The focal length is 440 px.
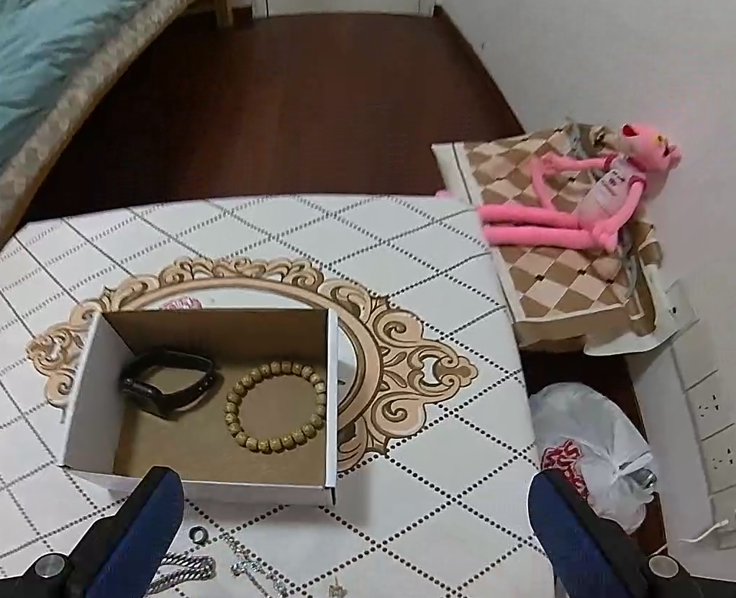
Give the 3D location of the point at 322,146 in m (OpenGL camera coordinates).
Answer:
(-0.131, 0.456, -1.265)

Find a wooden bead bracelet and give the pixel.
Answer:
(276, 401)

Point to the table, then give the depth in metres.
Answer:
[430, 506], 0.290 metres

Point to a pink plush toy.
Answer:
(588, 196)

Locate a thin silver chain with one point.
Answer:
(272, 586)

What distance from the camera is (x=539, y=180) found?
0.82 metres

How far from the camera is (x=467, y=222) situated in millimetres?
455

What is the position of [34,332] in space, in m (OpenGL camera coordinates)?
(-0.335, -0.024, -0.353)

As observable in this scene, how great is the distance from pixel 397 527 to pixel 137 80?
6.457 feet

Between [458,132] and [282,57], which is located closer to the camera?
[458,132]

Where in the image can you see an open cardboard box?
(85, 391)

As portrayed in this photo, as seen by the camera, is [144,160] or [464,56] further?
[464,56]

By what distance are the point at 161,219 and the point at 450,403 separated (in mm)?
351

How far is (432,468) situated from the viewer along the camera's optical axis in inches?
12.09

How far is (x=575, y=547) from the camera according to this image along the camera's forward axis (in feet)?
0.26

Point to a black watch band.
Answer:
(171, 388)

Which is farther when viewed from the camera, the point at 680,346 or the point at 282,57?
the point at 282,57

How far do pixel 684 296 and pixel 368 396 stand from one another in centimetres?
60.8

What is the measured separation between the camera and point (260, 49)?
1713 millimetres

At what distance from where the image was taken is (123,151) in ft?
4.08

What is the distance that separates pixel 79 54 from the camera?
67.3 centimetres

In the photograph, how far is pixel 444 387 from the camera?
346 millimetres

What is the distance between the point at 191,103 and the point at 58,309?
1.31m
